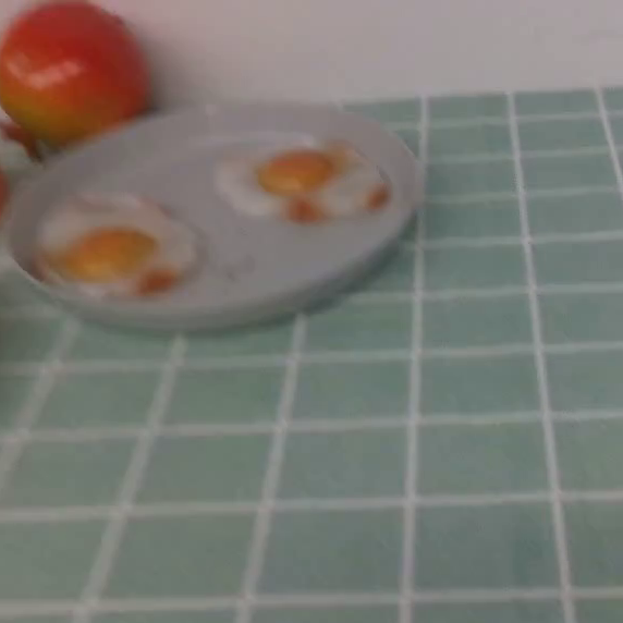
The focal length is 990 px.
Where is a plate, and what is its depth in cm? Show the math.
Pixel: (279, 265)
Edge pixels: (1, 232), (418, 203)
Apparent size = √((418 - 1)² + (232 - 203)²) = 418 px
True size ≈ 18.8 cm
Depth = focal length × true size / apparent size = 990 × 18.8 / 418 = 44.5 cm
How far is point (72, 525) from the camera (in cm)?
32.6
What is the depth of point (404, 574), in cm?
30.3
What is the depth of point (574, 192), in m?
0.475
